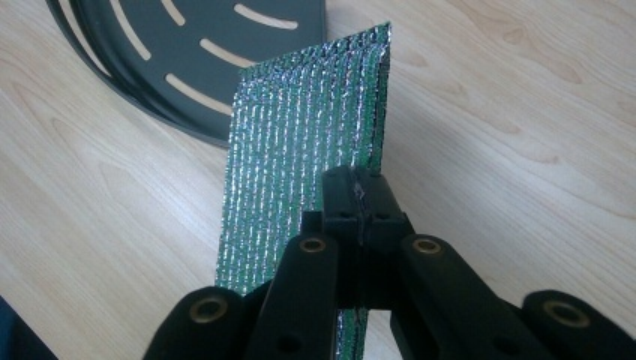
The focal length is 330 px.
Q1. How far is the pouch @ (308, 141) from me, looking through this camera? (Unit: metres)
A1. 0.147 metres

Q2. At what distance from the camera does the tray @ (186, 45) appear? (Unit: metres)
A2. 0.266 metres

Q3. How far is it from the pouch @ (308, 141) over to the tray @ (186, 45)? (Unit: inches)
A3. 7.2 inches

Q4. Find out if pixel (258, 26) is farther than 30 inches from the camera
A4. no

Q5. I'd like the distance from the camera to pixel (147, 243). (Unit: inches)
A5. 9.8 inches

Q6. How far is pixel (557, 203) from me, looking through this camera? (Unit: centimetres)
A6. 22.9 centimetres

